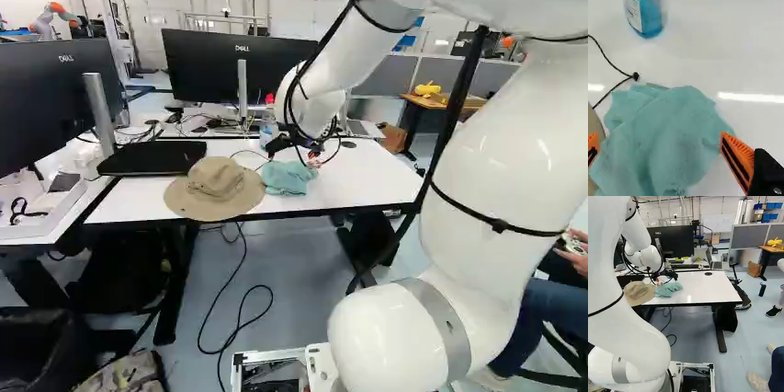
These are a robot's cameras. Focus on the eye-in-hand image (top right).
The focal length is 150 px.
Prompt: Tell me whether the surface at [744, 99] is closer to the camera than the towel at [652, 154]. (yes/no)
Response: No

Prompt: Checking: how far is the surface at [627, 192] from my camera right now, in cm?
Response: About 18.0cm

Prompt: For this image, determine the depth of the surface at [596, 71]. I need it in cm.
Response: About 28.3cm

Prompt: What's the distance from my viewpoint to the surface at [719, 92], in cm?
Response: About 30.9cm

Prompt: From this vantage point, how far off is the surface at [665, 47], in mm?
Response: About 329mm

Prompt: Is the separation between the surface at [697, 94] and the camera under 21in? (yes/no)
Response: Yes

